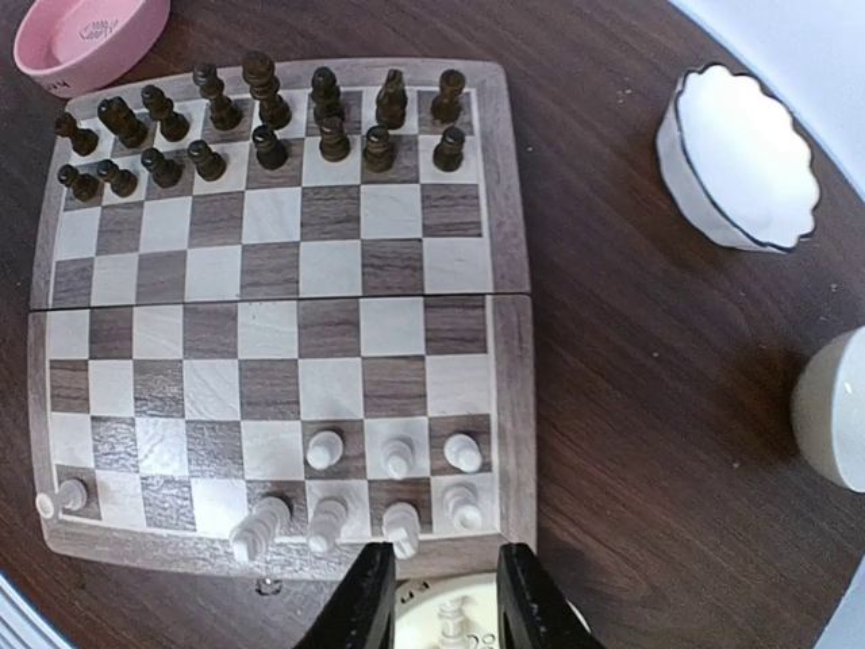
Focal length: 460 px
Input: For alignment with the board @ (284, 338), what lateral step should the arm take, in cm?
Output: 7.6 cm to the left.
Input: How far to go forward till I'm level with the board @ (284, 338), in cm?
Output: 12.9 cm.
